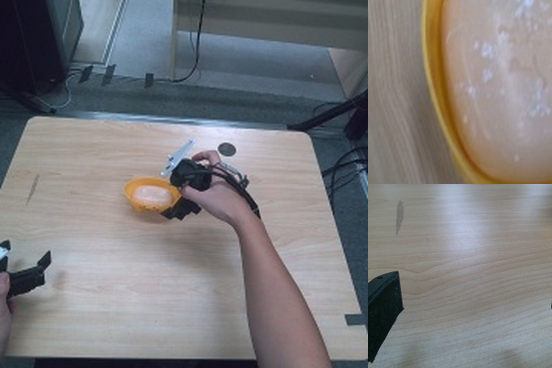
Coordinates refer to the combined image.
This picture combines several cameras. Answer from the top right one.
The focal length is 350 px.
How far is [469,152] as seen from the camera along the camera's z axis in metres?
0.130

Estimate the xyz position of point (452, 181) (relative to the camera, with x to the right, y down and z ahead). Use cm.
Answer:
(-0.4, 4.3, 16.2)

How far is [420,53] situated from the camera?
0.596 feet

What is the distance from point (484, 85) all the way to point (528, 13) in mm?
34

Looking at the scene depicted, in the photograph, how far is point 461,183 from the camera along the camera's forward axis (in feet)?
0.530

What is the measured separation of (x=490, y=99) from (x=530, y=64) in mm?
20

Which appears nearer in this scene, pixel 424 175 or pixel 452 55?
pixel 452 55

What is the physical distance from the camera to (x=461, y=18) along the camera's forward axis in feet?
0.458

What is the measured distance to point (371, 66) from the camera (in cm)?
17.8

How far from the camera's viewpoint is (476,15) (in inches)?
5.46

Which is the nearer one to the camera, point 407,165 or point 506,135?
point 506,135

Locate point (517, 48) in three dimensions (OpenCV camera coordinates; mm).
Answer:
(21, -16, 133)

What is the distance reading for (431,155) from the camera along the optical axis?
16.5 centimetres

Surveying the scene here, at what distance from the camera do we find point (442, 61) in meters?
0.140

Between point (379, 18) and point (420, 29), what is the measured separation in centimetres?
2.2

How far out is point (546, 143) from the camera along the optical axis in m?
0.124

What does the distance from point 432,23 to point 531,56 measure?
0.041 metres

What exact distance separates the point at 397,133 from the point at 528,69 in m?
0.073

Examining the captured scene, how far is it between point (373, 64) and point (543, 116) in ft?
0.307

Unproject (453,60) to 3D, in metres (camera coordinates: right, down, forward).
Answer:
(-0.003, -0.012, 0.135)
